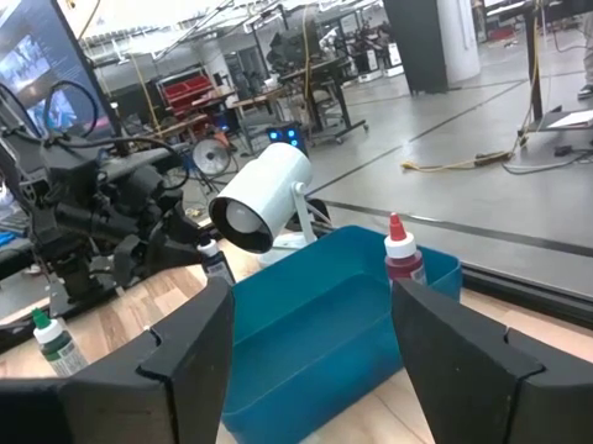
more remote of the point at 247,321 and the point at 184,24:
point at 184,24
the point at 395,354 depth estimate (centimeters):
35.5
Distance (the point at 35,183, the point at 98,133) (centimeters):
73.6
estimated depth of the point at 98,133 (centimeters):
114.5
